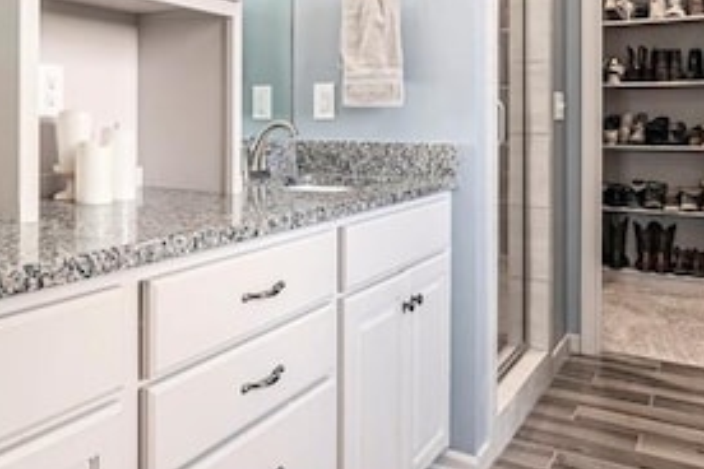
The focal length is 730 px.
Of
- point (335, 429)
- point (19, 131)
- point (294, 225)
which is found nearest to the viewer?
point (19, 131)

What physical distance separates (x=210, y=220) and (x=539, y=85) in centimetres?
223

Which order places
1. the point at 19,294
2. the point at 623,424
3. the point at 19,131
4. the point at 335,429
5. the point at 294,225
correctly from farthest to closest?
the point at 623,424 → the point at 335,429 → the point at 294,225 → the point at 19,131 → the point at 19,294

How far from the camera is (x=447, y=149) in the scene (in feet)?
7.73

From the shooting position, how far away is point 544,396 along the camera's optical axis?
3.21m

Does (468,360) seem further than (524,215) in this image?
No

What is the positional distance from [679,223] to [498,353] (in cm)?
318

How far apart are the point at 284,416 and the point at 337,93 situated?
133cm

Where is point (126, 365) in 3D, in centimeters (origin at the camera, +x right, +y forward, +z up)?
(-33, 104, -19)

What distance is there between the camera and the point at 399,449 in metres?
2.03

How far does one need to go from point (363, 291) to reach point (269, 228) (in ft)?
1.58

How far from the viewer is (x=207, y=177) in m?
1.84

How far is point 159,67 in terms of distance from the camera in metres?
1.84

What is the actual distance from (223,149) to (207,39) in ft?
0.94

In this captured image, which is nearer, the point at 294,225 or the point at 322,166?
the point at 294,225

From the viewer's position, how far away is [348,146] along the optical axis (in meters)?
2.48

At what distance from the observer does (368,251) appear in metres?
1.78

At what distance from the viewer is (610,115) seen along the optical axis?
5726 mm

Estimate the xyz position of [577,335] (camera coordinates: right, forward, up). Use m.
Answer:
(0.99, 3.78, -0.44)

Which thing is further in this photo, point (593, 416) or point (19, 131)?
point (593, 416)

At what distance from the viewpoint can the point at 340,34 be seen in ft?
7.88

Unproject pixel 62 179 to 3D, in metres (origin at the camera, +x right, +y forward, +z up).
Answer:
(-0.67, 1.59, 0.12)

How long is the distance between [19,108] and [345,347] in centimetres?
89
